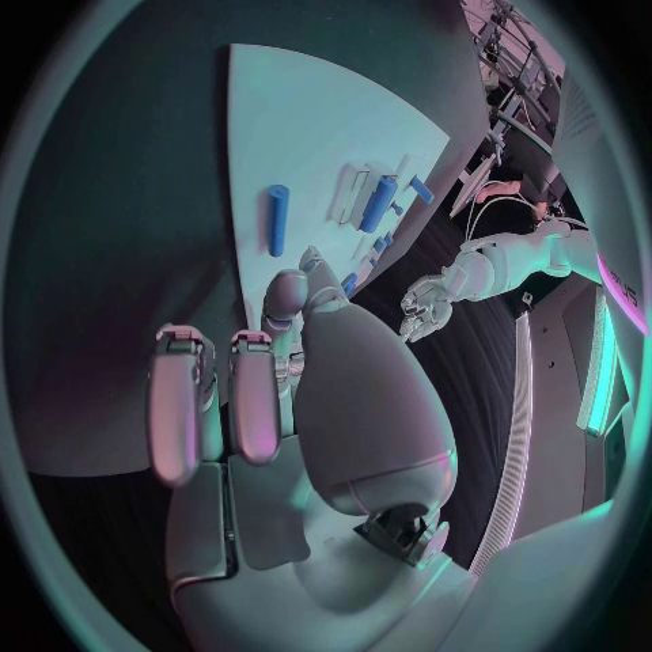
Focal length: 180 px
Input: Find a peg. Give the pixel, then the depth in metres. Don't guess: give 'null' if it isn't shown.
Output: column 277, row 220, 0.119 m
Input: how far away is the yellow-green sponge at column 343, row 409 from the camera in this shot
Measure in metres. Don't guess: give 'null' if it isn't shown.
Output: null
